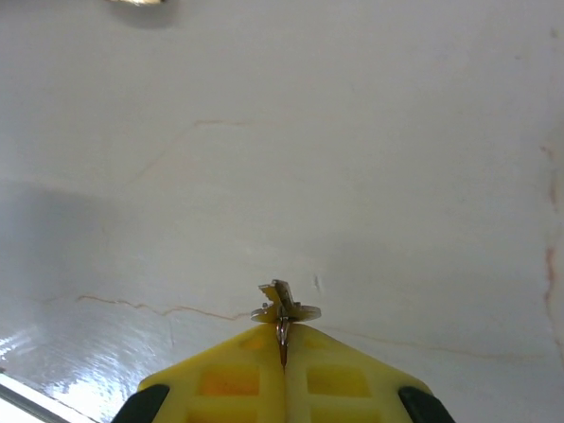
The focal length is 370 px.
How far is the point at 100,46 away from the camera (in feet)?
0.42

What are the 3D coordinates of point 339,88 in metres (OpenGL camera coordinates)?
(0.015, 0.033, -0.099)

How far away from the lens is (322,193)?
0.11 m

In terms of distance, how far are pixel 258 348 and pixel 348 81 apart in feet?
0.23

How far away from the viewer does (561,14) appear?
78 millimetres

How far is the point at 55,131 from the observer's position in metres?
0.15

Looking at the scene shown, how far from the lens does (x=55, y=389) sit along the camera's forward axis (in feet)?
0.60

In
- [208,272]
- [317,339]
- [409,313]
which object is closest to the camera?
[317,339]

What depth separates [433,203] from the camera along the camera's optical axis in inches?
3.77

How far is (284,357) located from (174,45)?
0.10 meters

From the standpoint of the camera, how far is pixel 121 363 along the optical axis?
0.16 metres

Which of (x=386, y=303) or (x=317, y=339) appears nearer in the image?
(x=317, y=339)

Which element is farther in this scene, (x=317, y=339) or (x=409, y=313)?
(x=409, y=313)

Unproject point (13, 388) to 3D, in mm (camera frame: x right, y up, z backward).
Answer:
(-147, -97, -200)

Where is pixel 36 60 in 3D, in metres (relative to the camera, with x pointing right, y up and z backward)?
(-0.096, 0.059, -0.142)

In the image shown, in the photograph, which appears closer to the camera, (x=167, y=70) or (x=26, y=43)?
(x=167, y=70)

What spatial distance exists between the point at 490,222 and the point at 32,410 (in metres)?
0.24

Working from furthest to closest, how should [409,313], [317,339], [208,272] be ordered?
[208,272] → [409,313] → [317,339]

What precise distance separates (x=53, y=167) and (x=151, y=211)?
53 mm

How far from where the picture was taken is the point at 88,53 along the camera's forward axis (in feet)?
0.43

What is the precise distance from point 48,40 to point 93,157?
0.05 metres

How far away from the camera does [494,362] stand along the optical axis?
0.10m

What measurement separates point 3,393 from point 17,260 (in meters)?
0.09
